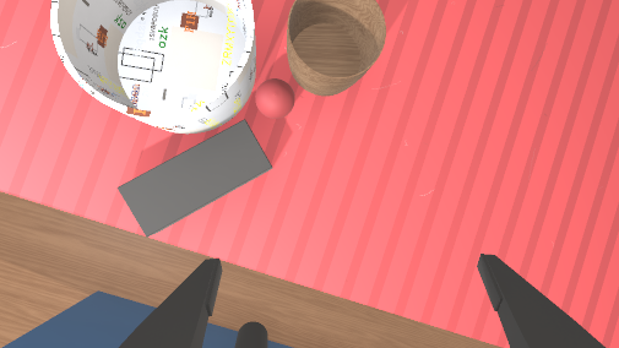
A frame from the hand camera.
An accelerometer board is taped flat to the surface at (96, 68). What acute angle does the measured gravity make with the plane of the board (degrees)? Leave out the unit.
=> 1
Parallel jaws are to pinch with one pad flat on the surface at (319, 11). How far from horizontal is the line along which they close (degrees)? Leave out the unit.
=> 4
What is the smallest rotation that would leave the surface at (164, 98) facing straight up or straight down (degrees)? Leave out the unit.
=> 0
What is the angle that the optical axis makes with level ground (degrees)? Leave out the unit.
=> 85
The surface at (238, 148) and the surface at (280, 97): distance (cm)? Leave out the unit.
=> 5.5
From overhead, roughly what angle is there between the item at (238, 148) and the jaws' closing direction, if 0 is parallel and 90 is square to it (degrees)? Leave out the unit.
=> 29
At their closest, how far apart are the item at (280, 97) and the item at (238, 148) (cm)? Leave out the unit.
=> 1.5
